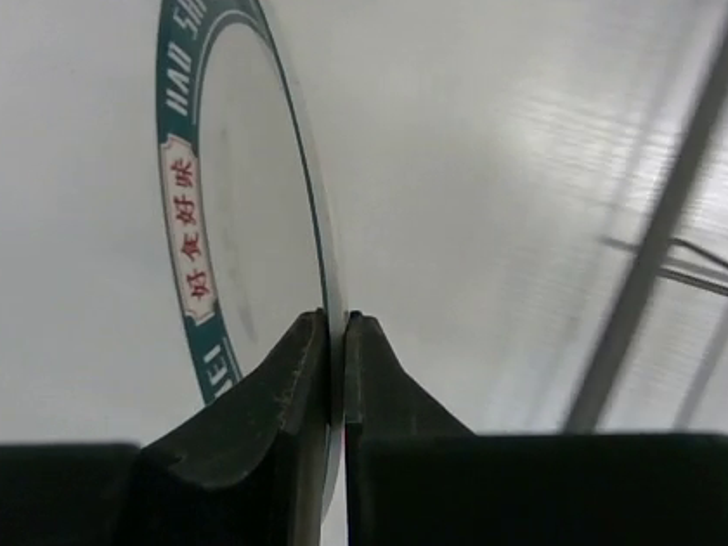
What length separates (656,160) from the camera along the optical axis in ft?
0.86

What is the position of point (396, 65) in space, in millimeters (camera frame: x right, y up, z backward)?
(13, 83, -267)

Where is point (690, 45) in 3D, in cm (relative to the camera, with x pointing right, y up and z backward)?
(12.3, 8.5, -24.9)

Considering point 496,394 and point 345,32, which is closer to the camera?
point 345,32

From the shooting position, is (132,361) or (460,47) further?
(132,361)

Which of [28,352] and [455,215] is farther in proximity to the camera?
[28,352]

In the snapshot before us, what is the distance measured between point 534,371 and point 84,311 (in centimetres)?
20.7

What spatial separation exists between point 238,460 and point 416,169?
219 millimetres

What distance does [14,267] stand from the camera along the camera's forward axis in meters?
0.32

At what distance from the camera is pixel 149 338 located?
1.036ft

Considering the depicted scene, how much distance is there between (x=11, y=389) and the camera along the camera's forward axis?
0.33m

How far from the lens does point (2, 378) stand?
0.33 meters

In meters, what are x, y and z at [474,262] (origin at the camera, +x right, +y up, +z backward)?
(0.046, 0.005, -0.286)

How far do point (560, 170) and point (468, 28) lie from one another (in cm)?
6.7

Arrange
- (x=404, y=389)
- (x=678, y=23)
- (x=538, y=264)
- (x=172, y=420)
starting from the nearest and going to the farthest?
(x=404, y=389), (x=678, y=23), (x=538, y=264), (x=172, y=420)

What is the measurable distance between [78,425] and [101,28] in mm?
187

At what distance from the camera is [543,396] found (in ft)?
0.98

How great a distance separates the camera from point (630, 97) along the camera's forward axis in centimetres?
25.7

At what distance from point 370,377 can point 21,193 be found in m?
0.26

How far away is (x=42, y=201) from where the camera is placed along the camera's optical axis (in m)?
0.30

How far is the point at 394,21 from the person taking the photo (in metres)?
0.26

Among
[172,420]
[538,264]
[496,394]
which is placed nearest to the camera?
[538,264]

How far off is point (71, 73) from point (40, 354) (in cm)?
13.4
